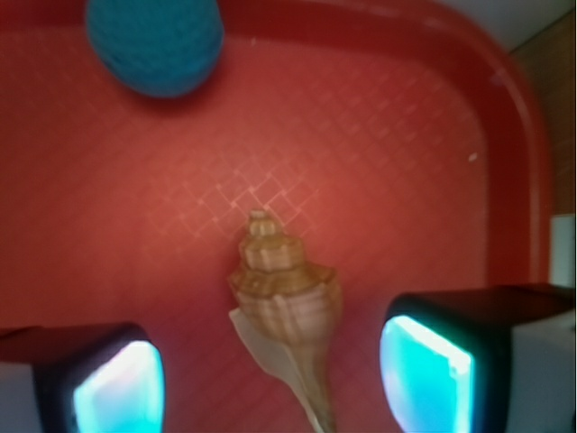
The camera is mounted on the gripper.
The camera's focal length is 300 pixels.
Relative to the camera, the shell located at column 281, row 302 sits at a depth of 9.1 centimeters.
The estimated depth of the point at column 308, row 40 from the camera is 11.6 centimeters.
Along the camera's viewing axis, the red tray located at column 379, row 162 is 12.0 centimeters out.
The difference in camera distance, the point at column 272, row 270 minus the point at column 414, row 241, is -3.1 centimeters.
